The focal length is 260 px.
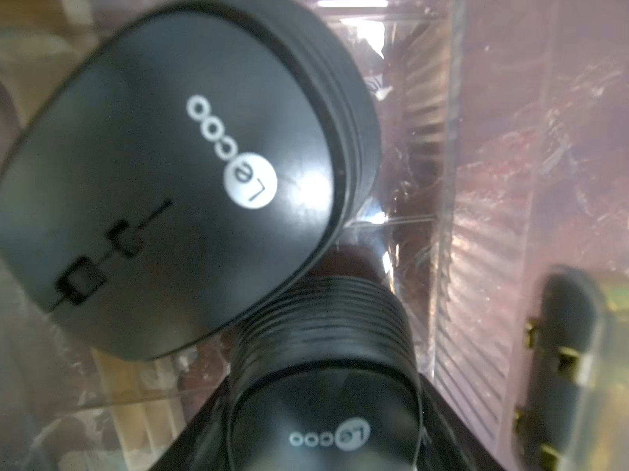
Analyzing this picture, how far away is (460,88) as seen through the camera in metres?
0.083

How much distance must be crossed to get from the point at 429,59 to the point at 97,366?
0.172 m

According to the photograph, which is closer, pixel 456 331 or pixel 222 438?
pixel 222 438

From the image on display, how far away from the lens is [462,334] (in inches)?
4.15

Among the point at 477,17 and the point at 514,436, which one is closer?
the point at 477,17

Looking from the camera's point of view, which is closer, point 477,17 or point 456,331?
point 477,17

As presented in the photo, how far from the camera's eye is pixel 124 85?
47 millimetres

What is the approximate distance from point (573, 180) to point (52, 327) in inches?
8.21

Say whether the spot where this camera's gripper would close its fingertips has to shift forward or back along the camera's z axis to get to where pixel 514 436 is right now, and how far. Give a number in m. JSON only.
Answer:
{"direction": "forward", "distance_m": 0.022}

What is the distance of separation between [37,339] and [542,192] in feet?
0.680

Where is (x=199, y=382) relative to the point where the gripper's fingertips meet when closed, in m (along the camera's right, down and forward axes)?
(-0.054, 0.010, 0.023)

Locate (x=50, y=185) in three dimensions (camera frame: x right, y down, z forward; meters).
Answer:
(-0.052, -0.009, 0.054)

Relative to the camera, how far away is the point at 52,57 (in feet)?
0.290

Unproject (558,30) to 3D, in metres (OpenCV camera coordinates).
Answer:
(0.075, -0.059, 0.078)

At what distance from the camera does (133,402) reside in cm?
12.3

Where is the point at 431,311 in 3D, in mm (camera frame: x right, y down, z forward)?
(47, 28, 104)

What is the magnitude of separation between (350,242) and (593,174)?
0.283 ft

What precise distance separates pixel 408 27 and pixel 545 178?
0.218ft

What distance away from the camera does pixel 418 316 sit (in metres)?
0.105

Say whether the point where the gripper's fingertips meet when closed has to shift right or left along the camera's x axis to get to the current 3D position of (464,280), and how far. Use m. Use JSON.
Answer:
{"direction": "right", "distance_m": 0.054}

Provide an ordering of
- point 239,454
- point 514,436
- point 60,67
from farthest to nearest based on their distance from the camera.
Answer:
point 514,436 → point 60,67 → point 239,454

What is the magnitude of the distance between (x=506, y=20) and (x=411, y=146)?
43 mm

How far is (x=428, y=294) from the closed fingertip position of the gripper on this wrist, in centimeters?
5.0

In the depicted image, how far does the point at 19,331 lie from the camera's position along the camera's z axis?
116 mm

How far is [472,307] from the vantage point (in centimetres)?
10.2

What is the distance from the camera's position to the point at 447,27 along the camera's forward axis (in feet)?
0.260

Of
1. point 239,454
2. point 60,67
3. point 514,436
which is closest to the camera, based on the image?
point 239,454
